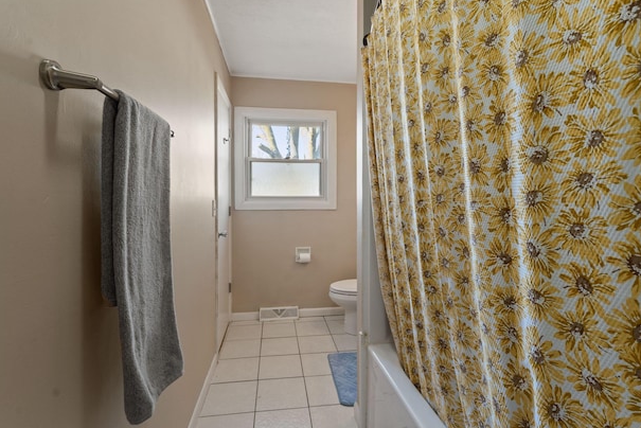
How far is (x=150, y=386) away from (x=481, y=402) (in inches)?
32.8

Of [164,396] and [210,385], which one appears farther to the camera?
[210,385]

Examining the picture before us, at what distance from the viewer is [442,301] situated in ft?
2.89

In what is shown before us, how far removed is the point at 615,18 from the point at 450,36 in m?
0.38

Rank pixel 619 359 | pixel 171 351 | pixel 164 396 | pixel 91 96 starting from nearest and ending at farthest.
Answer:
pixel 619 359
pixel 91 96
pixel 171 351
pixel 164 396

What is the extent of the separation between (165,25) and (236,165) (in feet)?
5.86

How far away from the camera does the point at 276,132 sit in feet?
10.2

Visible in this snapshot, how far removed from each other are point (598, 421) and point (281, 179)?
287 cm

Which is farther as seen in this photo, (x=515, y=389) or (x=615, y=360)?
(x=515, y=389)

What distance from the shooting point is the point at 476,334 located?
2.47 feet

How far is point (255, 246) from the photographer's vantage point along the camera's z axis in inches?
119

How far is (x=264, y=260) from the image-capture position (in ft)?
10.0

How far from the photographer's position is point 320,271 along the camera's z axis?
314cm

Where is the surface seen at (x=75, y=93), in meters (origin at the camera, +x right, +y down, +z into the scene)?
(-0.53, -0.26, 0.67)

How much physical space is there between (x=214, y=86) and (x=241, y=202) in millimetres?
1124

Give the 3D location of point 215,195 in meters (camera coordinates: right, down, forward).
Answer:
(-0.76, -0.13, 2.24)

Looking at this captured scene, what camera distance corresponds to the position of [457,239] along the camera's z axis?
77cm

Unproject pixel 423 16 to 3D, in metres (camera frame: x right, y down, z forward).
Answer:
(0.27, -0.53, 0.81)

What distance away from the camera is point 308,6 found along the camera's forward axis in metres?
1.95

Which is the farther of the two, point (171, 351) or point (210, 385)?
point (210, 385)

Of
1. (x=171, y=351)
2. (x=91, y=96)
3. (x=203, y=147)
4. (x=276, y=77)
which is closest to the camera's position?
(x=91, y=96)

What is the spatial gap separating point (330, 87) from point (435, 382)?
9.24 feet

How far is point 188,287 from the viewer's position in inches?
59.8
